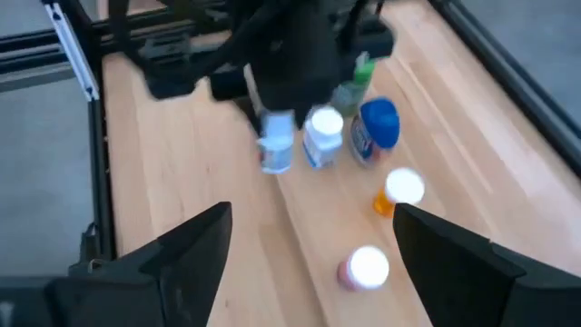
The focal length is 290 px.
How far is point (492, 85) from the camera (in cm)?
56.4
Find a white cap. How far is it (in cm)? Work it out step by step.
Pixel: (404, 183)
Edges: (386, 183), (424, 187)
Span in the image = √((424 − 386)² + (187 − 183)²) = 38 px
Actual span ≈ 4.4 cm
Depth = focal length × actual span ÷ span in the image = 290 × 4.4 ÷ 38 = 33.6 cm
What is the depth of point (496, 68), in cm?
56.9
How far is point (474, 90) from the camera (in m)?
0.56
